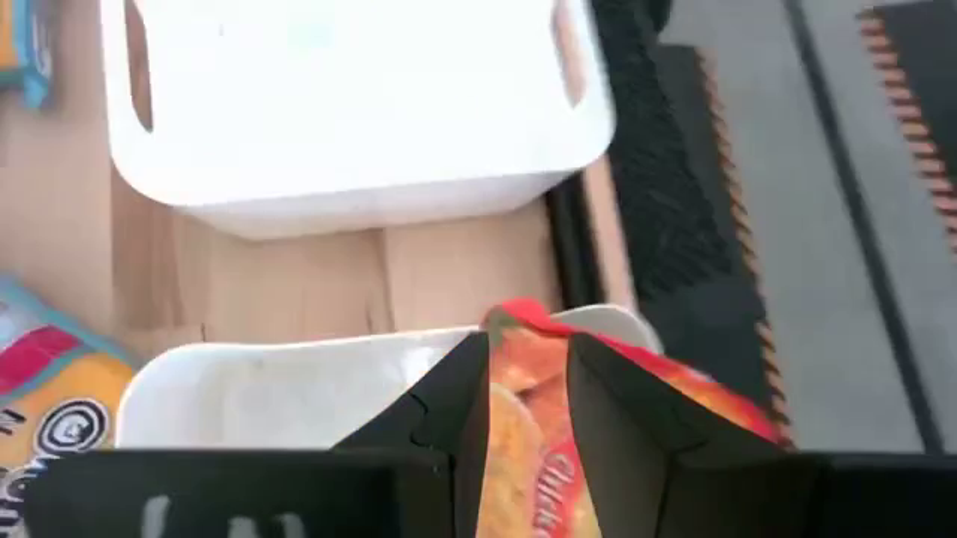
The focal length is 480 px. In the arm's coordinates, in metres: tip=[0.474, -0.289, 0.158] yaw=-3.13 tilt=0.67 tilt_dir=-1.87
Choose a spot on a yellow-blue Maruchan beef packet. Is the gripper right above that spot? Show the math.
Yellow-blue Maruchan beef packet: at (21, 79)
Where the gripper would land: (430, 386)
Error right in the image: about -0.202 m
Error up in the image: about 0.137 m
Image right, in the arm's axes = (cos(yaw), sin(yaw)) = (cos(-3.13), sin(-3.13)) = (-1.000, -0.012)
Image up, in the arm's axes = (-sin(yaw), cos(yaw)) = (0.012, -1.000)
Move = error right * image right + error up * image up = -0.202 * (-1.000, -0.012) + 0.137 * (0.012, -1.000) = (0.204, -0.135) m
New position = tip + move = (0.474, -0.289) + (0.204, -0.135) = (0.678, -0.424) m
Length of the move = sqrt(0.204^2 + (-0.135)^2) = 0.245 m
Lined up (within 0.02 m)? 0.245 >= 0.02, so no
